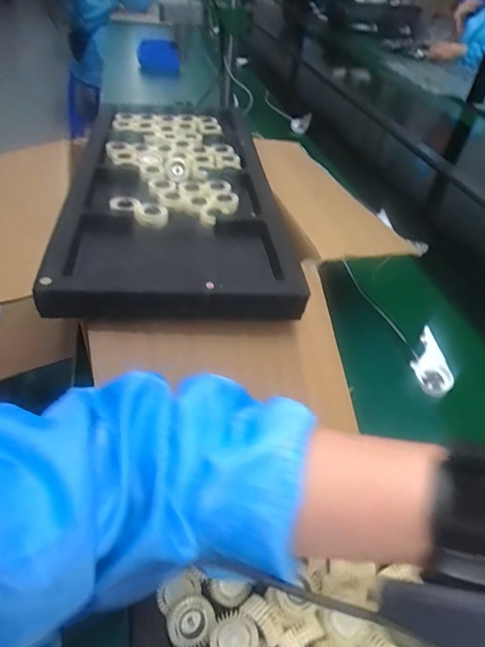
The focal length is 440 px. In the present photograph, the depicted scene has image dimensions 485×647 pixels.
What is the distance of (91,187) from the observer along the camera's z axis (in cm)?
51.9

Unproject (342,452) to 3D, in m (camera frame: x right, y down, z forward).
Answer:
(0.052, 0.066, 0.228)

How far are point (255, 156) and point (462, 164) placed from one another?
5.723 feet

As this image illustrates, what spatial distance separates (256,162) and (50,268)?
1.111 ft

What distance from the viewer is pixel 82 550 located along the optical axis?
184 millimetres

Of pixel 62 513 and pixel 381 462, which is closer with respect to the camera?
pixel 62 513

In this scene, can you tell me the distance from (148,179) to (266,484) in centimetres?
47.7

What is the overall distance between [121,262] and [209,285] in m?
0.101

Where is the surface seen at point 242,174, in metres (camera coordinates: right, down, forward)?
(0.000, -0.194, 0.578)

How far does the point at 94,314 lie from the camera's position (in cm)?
37.0

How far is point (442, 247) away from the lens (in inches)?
94.35

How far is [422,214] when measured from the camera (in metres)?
2.254

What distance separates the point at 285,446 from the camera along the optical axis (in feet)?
0.747

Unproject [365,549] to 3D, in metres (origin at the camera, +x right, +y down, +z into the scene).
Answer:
(0.063, 0.117, 0.228)

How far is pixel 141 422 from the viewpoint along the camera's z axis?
23.0cm

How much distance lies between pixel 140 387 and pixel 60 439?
4.6 centimetres

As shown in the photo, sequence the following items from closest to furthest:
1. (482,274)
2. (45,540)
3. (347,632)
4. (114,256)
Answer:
(45,540)
(347,632)
(114,256)
(482,274)

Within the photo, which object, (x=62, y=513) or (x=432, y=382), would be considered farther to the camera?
(x=432, y=382)

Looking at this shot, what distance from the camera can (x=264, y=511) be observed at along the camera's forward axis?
0.713ft

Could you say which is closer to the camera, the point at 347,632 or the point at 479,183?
the point at 347,632

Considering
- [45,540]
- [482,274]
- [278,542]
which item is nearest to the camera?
[45,540]

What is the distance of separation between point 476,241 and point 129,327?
2324mm

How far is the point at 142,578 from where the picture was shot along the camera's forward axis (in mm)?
231
